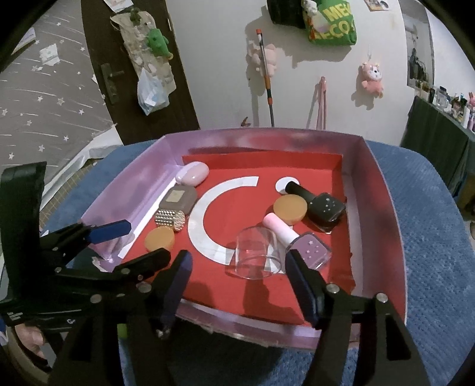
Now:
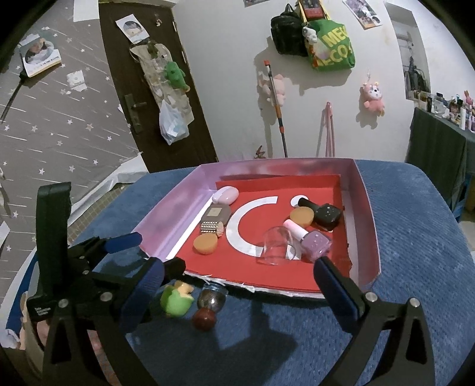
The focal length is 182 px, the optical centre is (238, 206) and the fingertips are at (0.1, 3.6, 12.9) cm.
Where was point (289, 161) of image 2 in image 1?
[276, 133]
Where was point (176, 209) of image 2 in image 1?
[137, 190]
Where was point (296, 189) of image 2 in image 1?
[284, 168]
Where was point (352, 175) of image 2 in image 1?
[359, 157]
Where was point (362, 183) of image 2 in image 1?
[377, 168]
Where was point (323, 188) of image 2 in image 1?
[318, 170]
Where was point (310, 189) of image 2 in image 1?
[302, 171]
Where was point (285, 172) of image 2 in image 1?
[270, 145]
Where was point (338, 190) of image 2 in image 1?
[338, 174]
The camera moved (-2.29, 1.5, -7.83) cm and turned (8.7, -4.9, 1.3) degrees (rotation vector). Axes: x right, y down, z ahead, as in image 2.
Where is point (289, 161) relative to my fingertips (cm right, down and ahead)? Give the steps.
Match in image 1: (276, 133)
Lens distortion: small
Corrected for the turn = (276, 133) rotated by (-8.7, 4.9, -1.3) degrees = (289, 161)
Shift in x = 289 - 289 = 0 px, too small to triangulate
Depth ~ 31.4 cm
Right of the camera ~ 9.3 cm
Down from the camera ~ -8.0 cm
Offset = (right, down, depth) - fingertips = (9.3, -8.0, 31.4) - (0.1, 3.6, 12.9) = (9.2, -11.6, 18.5) cm
Between the fingers? no
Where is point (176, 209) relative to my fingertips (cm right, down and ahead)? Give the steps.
Match in image 1: (137, 190)
Lens distortion: too large to triangulate
Depth ~ 34.0 cm
Right of the camera ~ -11.9 cm
Down from the camera ~ 0.6 cm
Offset = (right, down, depth) - fingertips = (-11.9, 0.6, 34.0) - (0.1, 3.6, 12.9) = (-12.0, -3.0, 21.1) cm
Between the fingers? no
